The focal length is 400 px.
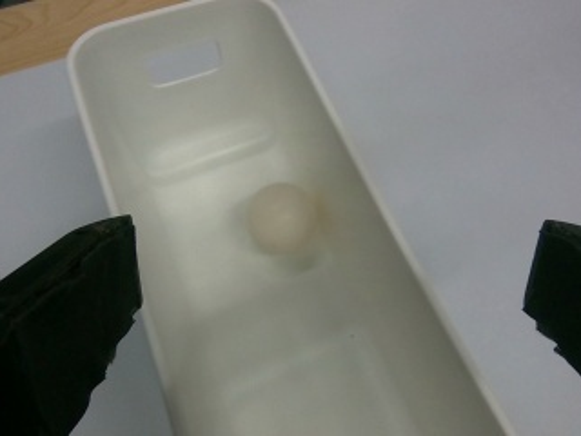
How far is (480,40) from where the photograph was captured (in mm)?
307

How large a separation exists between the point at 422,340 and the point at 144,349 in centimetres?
15.1

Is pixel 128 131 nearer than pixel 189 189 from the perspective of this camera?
Yes

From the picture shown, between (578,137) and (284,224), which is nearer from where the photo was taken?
(284,224)

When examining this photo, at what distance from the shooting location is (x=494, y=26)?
0.314m

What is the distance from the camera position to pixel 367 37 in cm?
30.6

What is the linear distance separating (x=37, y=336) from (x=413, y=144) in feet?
0.829

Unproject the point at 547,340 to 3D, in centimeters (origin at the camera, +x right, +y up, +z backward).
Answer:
(14.6, -7.0, -22.1)

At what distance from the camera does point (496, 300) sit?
229 millimetres

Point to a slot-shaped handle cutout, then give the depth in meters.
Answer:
[184, 64], 0.291 meters

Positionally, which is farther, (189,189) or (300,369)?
(189,189)

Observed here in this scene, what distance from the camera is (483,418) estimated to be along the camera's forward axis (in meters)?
0.128

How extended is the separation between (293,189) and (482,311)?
0.133 meters

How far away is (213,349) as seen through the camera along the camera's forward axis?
21.7 centimetres

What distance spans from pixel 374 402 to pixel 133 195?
16.8 centimetres

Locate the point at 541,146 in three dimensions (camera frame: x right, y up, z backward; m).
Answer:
(0.176, 0.050, -0.271)

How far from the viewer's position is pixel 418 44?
0.998 feet

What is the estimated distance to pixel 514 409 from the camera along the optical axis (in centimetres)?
20.7
